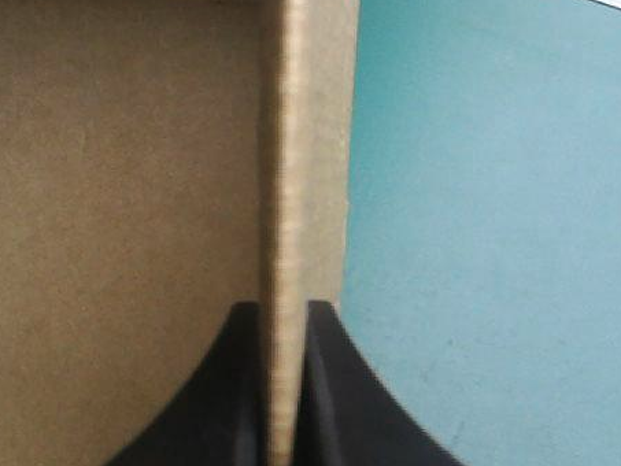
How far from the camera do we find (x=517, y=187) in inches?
15.45

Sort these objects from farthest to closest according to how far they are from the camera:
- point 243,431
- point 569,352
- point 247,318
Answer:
point 569,352 > point 247,318 > point 243,431

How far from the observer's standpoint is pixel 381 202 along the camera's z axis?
0.389 meters

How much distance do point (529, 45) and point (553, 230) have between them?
0.126 meters

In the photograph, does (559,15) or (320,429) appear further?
(559,15)

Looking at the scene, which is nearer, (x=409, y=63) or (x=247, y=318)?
(x=247, y=318)

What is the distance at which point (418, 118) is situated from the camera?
1.343ft

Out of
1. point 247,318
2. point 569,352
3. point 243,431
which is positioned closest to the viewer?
point 243,431

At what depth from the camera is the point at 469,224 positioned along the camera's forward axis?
384 mm

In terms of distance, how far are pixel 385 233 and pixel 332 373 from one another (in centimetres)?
29.1

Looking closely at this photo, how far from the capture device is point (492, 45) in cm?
43.0

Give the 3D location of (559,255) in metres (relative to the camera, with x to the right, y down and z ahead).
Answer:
(0.134, 0.011, 0.377)

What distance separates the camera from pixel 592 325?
0.363 meters

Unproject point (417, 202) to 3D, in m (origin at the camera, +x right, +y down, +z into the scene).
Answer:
(0.061, -0.018, 0.389)

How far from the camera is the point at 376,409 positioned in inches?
3.42

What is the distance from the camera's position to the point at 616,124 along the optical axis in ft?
1.338

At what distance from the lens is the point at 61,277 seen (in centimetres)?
20.9

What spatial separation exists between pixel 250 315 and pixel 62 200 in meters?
0.117

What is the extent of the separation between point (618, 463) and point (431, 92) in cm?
22.0

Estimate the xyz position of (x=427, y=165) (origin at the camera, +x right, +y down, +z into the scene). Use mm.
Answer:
(68, -40, 398)

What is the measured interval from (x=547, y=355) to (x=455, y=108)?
150 millimetres

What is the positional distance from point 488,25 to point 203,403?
1.325ft

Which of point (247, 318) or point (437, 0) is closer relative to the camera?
point (247, 318)
